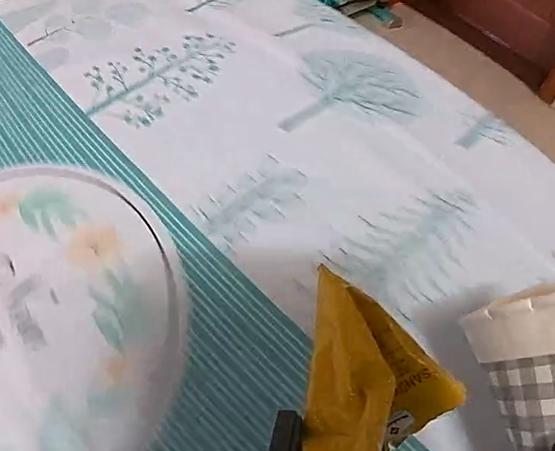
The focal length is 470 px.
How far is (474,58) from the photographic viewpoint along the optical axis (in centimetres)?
177.6

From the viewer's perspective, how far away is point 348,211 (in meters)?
0.265

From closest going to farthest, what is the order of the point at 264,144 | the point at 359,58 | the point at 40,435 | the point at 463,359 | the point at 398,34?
1. the point at 40,435
2. the point at 463,359
3. the point at 264,144
4. the point at 359,58
5. the point at 398,34

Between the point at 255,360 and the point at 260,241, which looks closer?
the point at 255,360

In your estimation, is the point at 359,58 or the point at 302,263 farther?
the point at 359,58

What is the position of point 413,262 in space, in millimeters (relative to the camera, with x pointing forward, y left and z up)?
(250, -74, -19)

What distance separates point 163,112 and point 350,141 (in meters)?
0.123

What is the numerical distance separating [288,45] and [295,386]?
0.271 m

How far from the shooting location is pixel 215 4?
396mm

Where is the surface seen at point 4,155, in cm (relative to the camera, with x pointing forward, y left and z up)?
(26.7, 17.7, 5.2)

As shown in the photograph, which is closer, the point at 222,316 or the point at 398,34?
the point at 222,316

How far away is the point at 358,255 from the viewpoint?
0.248 m

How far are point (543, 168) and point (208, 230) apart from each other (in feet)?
0.837

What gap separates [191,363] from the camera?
203 millimetres

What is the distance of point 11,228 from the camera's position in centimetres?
23.5

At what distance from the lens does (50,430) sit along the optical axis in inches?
6.94

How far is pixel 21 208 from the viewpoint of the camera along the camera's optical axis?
0.244 m

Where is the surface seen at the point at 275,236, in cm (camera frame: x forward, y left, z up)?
(24.9, 0.1, -0.6)

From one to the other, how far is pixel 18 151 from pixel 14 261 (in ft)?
0.280

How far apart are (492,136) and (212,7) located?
0.263 meters

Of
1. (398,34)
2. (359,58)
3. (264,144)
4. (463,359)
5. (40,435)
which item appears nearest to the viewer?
(40,435)

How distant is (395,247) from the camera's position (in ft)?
0.833

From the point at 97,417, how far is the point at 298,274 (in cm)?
12.0
